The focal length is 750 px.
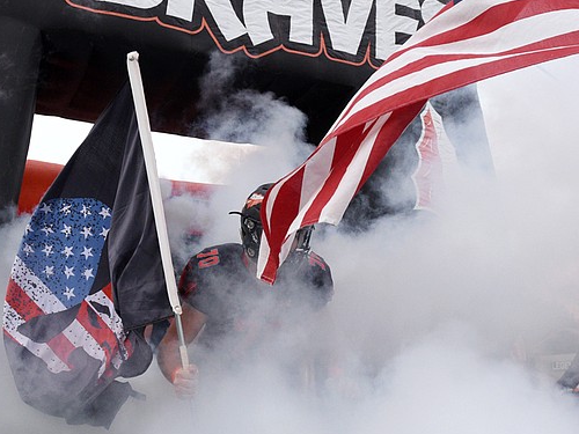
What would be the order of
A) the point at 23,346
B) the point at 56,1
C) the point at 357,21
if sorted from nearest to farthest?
the point at 23,346 → the point at 56,1 → the point at 357,21

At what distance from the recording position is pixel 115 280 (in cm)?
322

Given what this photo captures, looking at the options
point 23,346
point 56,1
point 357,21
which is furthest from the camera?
point 357,21

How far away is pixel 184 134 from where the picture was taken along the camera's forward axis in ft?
17.2

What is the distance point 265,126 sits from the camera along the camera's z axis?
4995 millimetres

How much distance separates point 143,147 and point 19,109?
3.93ft

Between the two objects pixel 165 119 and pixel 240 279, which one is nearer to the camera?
pixel 240 279

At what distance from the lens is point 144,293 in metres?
3.12

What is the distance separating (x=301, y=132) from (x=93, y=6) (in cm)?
161

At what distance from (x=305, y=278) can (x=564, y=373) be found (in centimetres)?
183

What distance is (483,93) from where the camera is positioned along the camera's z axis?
4916 millimetres

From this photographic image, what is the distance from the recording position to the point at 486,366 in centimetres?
303

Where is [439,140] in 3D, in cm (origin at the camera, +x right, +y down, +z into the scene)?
(98, -50, 484)

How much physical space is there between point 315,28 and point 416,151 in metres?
1.01

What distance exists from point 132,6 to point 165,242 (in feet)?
6.07

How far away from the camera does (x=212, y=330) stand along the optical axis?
359 centimetres

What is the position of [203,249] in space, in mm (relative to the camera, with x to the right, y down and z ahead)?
(-459, 174, 4006)

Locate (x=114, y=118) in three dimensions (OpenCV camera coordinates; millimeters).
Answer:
(-812, -456, 3503)

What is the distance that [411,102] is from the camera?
2451 millimetres

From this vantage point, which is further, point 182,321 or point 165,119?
point 165,119

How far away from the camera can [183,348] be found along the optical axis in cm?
301

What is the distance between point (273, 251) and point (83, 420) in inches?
46.4

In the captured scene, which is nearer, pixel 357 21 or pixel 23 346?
pixel 23 346
